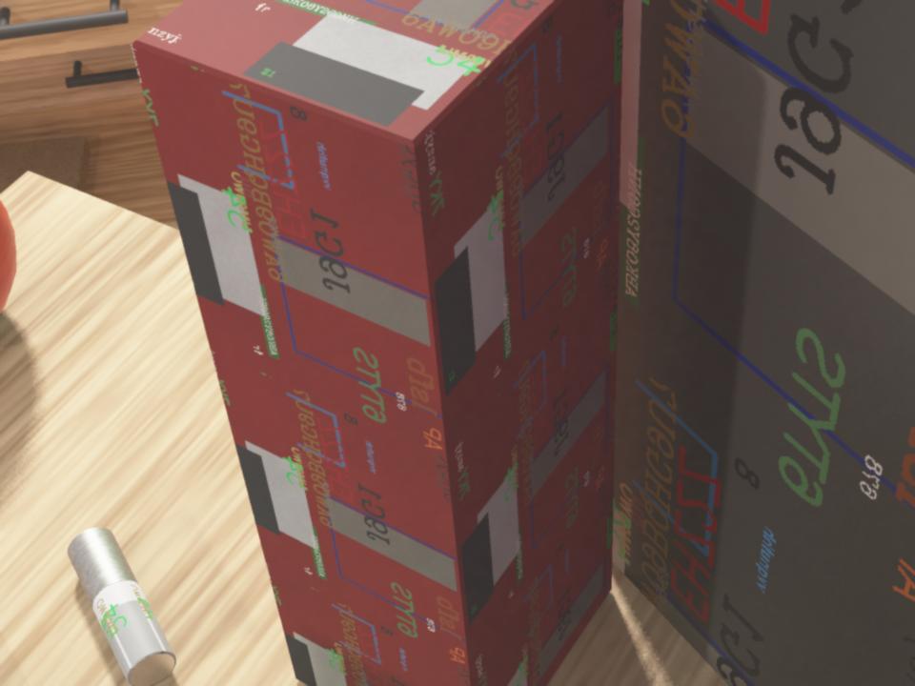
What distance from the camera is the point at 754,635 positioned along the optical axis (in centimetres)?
37.9

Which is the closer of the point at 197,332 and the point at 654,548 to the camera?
the point at 654,548

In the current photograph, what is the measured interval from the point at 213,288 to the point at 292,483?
5.7 centimetres

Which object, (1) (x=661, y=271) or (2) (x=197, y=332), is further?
(2) (x=197, y=332)

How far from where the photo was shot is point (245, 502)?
461mm

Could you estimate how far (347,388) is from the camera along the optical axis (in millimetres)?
300

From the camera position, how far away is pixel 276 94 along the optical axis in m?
0.252

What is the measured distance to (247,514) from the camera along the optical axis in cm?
45.8

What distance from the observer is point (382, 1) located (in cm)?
26.9

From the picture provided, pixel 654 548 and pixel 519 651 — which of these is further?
pixel 654 548

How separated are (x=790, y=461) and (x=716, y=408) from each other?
0.95 inches

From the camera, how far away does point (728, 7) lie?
0.272m

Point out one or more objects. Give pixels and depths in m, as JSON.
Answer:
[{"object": "battery", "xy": [121, 608], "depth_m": 0.419}]

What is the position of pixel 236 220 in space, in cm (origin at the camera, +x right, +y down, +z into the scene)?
(-4.1, -2.3, 28.3)

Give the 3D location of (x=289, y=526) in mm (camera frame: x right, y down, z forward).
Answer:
(-40, 43, 356)

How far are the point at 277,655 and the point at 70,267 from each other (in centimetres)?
18.7

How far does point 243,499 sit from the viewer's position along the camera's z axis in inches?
18.17

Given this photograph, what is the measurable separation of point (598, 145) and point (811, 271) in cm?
5.0
